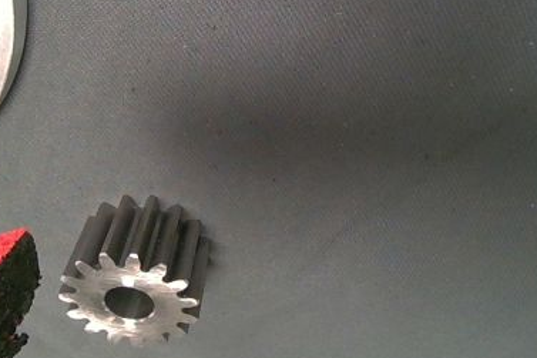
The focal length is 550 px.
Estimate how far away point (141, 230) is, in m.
0.161
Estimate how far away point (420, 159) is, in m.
0.157
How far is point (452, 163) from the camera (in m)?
0.157
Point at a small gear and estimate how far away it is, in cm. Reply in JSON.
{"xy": [137, 271], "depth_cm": 15.4}
